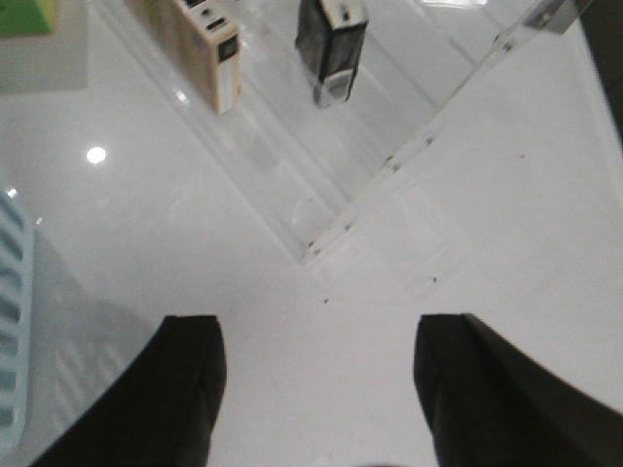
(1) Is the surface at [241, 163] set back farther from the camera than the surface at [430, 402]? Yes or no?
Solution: Yes.
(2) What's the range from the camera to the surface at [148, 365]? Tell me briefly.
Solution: 9.5 cm or so.
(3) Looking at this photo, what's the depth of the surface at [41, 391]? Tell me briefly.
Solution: Looks like 31.7 cm.
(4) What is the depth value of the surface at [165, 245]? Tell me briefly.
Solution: Somewhere near 36.3 cm.
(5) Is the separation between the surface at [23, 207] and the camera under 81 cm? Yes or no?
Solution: Yes.
